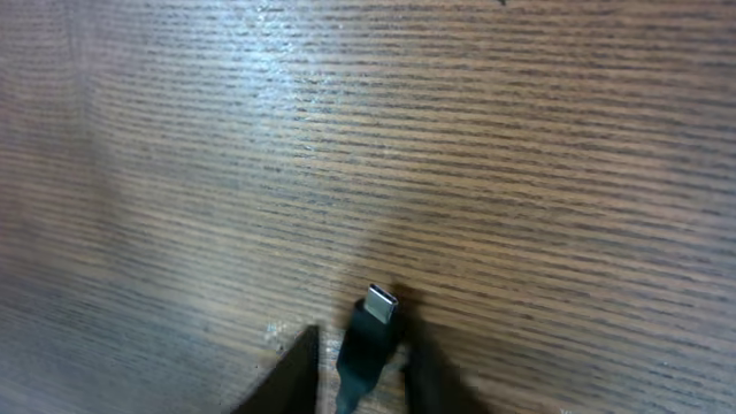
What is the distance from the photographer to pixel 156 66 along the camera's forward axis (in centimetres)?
10.0

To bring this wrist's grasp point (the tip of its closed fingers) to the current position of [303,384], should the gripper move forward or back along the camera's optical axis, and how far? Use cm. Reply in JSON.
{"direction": "back", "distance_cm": 2.7}

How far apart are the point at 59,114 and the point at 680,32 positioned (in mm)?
159

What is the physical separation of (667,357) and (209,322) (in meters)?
0.120

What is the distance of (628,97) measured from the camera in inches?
2.76

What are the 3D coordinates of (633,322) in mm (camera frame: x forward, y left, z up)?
(79, -58, -25)

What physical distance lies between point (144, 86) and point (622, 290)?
0.129 m

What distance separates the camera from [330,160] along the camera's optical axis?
0.299ft

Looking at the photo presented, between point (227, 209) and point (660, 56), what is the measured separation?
103 mm

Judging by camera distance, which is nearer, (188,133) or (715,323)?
(715,323)

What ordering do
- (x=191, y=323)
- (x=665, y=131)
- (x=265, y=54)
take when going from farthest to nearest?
(x=191, y=323) > (x=265, y=54) > (x=665, y=131)

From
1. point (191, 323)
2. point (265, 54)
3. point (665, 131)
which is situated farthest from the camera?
point (191, 323)

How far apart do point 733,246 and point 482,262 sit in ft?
0.151

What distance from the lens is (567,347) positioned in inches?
3.34

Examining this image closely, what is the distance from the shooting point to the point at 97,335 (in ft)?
0.445

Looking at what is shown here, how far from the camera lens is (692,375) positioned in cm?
7.8

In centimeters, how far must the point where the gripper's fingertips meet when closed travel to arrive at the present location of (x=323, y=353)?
1.7

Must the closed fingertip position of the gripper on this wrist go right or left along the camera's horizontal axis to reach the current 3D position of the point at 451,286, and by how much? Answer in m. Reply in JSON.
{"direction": "right", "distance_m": 0.021}

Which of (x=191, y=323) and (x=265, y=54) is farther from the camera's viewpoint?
(x=191, y=323)

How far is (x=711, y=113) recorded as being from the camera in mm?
67

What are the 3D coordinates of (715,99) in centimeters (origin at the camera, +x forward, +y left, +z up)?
(6.6, -6.3, 1.9)

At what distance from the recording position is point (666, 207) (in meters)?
0.072

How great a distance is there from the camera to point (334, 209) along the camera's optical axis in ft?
0.309

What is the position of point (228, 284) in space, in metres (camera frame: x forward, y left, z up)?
(0.111, 0.040, -0.023)

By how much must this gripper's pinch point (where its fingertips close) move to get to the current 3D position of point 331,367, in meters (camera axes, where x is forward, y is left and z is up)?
(0.011, 0.009, -0.011)

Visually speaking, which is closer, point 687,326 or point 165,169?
point 687,326
